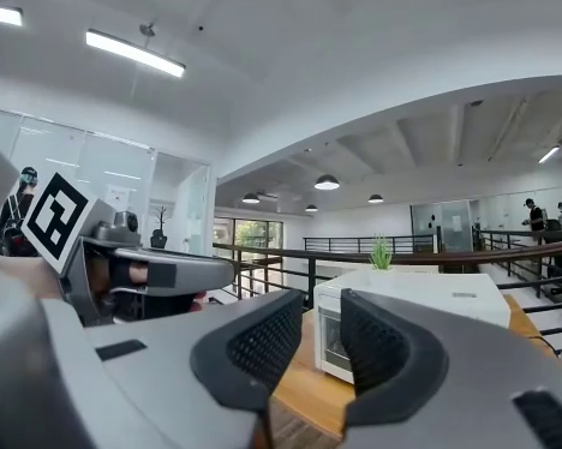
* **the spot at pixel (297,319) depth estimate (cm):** 10.3
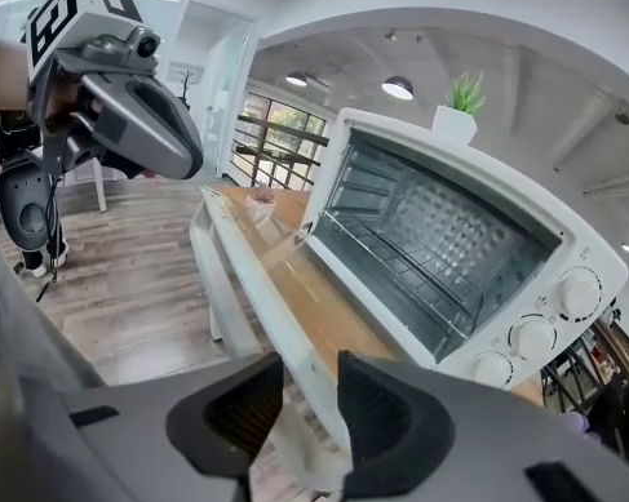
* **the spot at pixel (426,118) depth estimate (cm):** 396.4
